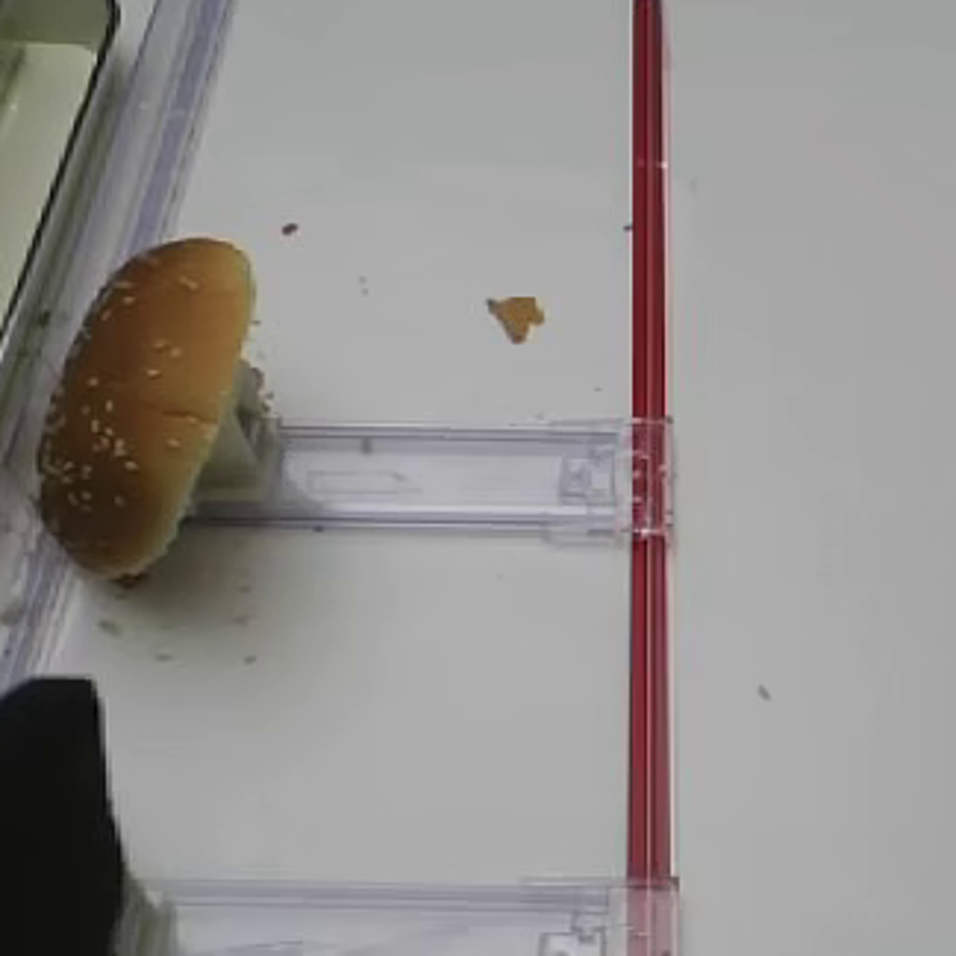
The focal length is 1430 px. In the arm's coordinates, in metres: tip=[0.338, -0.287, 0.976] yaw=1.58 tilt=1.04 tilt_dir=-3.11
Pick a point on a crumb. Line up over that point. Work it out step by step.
Crumb: at (513, 316)
Going straight down, the gripper lands: below the picture
Offset right in the picture ~ -0.038 m
Offset up in the picture ~ 0.248 m
Picture right, in the arm's axes = (cos(yaw), sin(yaw)) = (cos(1.58), sin(1.58)) = (-0.009, 1.000)
Picture up, in the arm's axes = (-sin(yaw), cos(yaw)) = (-1.000, -0.009)
Move = offset right * picture right + offset up * picture up = -0.038 * (-0.009, 1.000) + 0.248 * (-1.000, -0.009) = (-0.248, -0.040) m
Goal = tip + move = (0.338, -0.287) + (-0.248, -0.040) = (0.090, -0.327) m
Length of the move = sqrt((-0.248)**2 + (-0.040)**2) = 0.251 m
Lined up before moving (within 0.02 m)? 0.251 >= 0.02, so no
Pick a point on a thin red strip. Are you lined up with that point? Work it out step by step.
Thin red strip: at (648, 498)
Going straight down, the gripper lands: below the picture
Offset right in the picture ~ 0.004 m
Offset up in the picture ~ 0.179 m
Picture right, in the arm's axes = (cos(yaw), sin(yaw)) = (cos(1.58), sin(1.58)) = (-0.009, 1.000)
Picture up, in the arm's axes = (-sin(yaw), cos(yaw)) = (-1.000, -0.009)
Move = offset right * picture right + offset up * picture up = 0.004 * (-0.009, 1.000) + 0.179 * (-1.000, -0.009) = (-0.179, 0.002) m
Goal = tip + move = (0.338, -0.287) + (-0.179, 0.002) = (0.159, -0.285) m
Length of the move = sqrt((-0.179)**2 + 0.002**2) = 0.179 m
Lined up (within 0.02 m)? 0.179 >= 0.02, so no
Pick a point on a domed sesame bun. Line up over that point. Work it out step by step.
Domed sesame bun: at (148, 445)
Going straight down, the gripper lands: below the picture
Offset right in the picture ~ -0.110 m
Offset up in the picture ~ 0.145 m
Picture right, in the arm's axes = (cos(yaw), sin(yaw)) = (cos(1.58), sin(1.58)) = (-0.009, 1.000)
Picture up, in the arm's axes = (-sin(yaw), cos(yaw)) = (-1.000, -0.009)
Move = offset right * picture right + offset up * picture up = -0.110 * (-0.009, 1.000) + 0.145 * (-1.000, -0.009) = (-0.144, -0.111) m
Goal = tip + move = (0.338, -0.287) + (-0.144, -0.111) = (0.194, -0.398) m
Length of the move = sqrt((-0.144)**2 + (-0.111)**2) = 0.182 m
Lined up before moving (within 0.02 m)? 0.182 >= 0.02, so no
